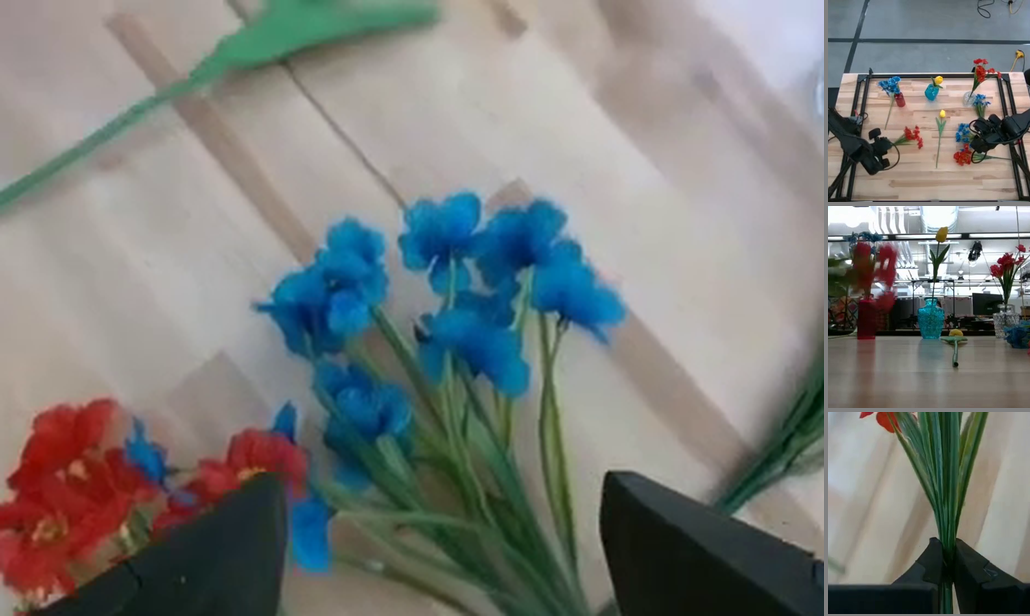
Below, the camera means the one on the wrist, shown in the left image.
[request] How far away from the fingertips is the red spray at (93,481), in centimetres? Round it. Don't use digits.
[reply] Fifteen centimetres.
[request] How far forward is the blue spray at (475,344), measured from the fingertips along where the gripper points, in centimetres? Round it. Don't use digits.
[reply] Thirteen centimetres.
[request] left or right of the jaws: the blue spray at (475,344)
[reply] Right.
